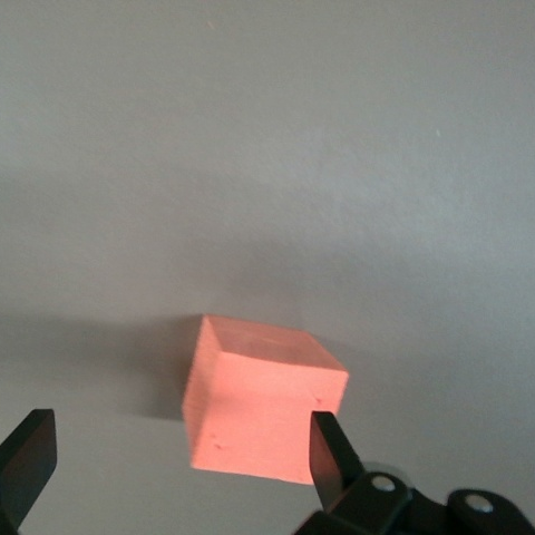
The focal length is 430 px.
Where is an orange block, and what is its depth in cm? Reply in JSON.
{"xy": [259, 378], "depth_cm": 19.1}
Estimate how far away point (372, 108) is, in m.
0.232
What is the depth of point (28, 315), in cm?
23.2
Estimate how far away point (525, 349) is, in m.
0.273
